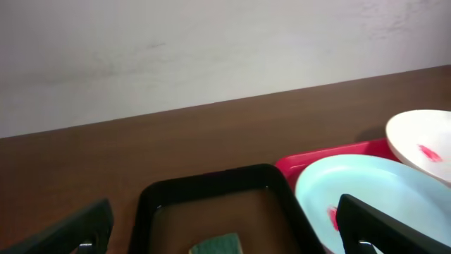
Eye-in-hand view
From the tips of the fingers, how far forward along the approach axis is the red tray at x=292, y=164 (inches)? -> About 9.2 inches.
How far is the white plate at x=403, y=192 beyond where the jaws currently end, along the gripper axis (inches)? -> About 6.3 inches.
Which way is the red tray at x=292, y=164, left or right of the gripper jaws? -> Right.
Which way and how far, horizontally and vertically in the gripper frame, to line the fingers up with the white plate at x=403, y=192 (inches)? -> Right by 9.3 inches, then down by 5.4 inches.
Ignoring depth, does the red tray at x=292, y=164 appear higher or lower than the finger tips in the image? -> Higher.
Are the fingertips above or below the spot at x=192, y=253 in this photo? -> Above.
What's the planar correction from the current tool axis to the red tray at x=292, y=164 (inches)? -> Right by 4.2 inches, then down by 5.7 inches.
